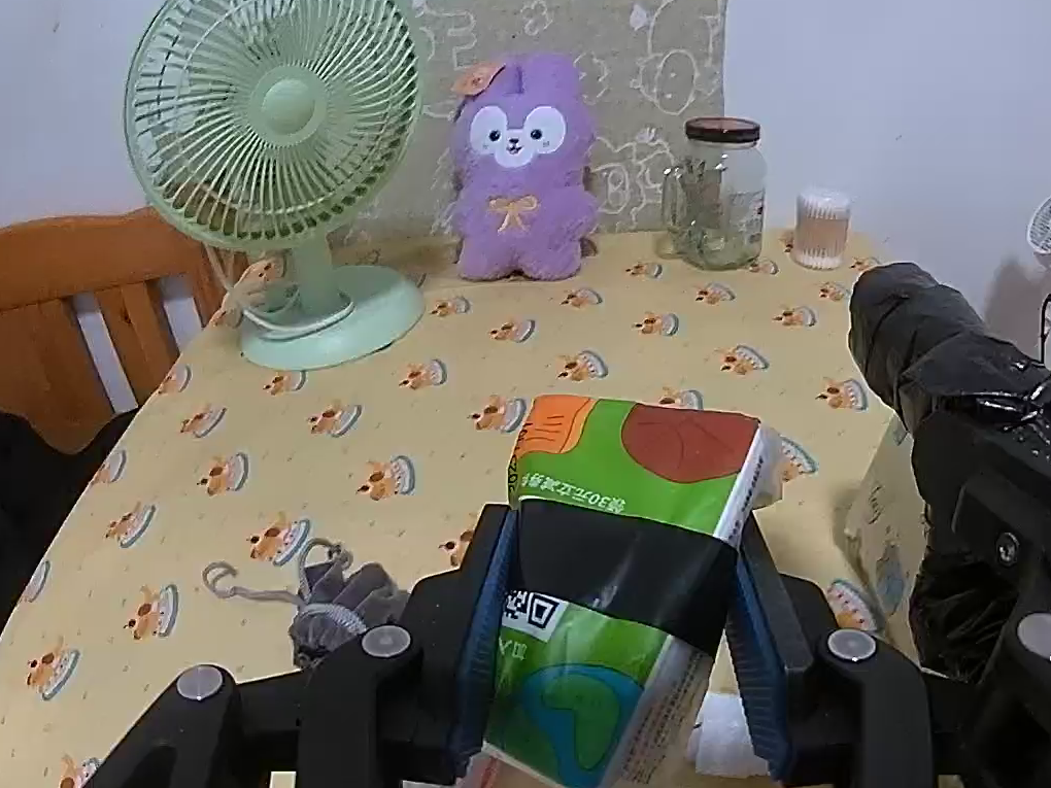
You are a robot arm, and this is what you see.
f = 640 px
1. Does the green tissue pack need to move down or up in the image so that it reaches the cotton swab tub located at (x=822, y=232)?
up
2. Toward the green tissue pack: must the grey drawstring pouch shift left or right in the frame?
right
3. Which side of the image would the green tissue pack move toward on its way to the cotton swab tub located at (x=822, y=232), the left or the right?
right
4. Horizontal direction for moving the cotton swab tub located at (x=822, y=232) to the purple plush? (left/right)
left
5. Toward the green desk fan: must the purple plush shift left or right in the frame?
left
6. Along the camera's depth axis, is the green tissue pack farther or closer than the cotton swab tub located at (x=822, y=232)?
closer
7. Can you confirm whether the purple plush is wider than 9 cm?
yes
